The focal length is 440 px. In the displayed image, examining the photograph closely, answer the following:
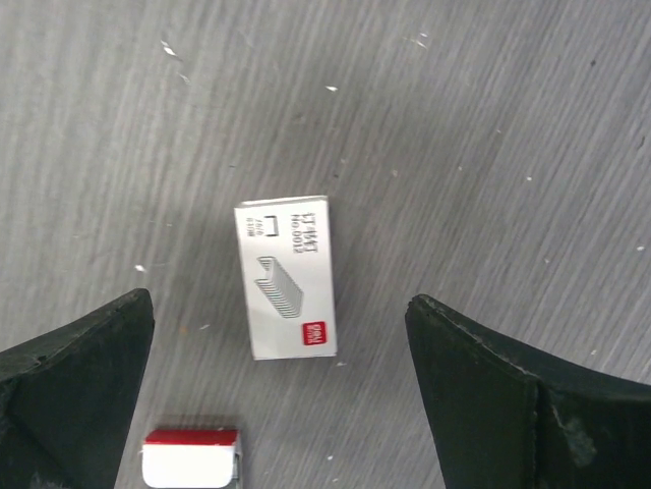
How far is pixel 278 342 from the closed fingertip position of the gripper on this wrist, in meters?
0.015

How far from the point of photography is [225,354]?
6.73 inches

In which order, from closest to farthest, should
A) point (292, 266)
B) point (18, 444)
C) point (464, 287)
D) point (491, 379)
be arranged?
point (18, 444) → point (491, 379) → point (292, 266) → point (464, 287)

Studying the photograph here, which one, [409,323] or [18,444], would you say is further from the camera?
[409,323]

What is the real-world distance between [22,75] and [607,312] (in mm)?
232

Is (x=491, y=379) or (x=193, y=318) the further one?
(x=193, y=318)

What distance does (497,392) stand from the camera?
0.294ft

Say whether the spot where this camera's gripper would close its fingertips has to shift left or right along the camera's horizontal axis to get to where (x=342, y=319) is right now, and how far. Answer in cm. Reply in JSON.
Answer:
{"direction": "right", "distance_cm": 2.3}

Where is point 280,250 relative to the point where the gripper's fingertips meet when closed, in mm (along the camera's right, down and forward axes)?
(1, -18, -1)

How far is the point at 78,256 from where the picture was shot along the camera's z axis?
0.512 ft

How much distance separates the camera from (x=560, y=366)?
0.089m

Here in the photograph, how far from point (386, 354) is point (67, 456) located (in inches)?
4.70

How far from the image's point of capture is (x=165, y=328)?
0.545 ft

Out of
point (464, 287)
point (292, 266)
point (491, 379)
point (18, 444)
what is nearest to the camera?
point (18, 444)

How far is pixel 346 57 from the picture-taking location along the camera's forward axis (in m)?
0.149

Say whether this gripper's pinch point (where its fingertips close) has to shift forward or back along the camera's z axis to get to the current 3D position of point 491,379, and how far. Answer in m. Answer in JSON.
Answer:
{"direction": "back", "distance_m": 0.056}

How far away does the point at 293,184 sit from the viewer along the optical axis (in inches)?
6.20

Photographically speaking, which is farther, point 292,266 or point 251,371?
point 251,371

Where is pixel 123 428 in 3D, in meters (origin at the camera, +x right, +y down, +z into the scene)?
(-0.057, 0.052, 0.119)

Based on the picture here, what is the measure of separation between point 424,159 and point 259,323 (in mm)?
82

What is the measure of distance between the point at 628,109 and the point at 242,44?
135 mm

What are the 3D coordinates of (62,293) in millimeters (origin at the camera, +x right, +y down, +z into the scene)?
(-101, 19, 159)

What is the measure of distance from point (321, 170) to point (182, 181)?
0.163ft

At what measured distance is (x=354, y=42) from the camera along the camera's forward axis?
148mm

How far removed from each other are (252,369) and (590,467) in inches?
5.08

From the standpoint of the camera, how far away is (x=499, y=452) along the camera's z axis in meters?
0.089

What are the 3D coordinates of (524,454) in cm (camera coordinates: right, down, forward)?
(3.5, 3.7, 8.0)
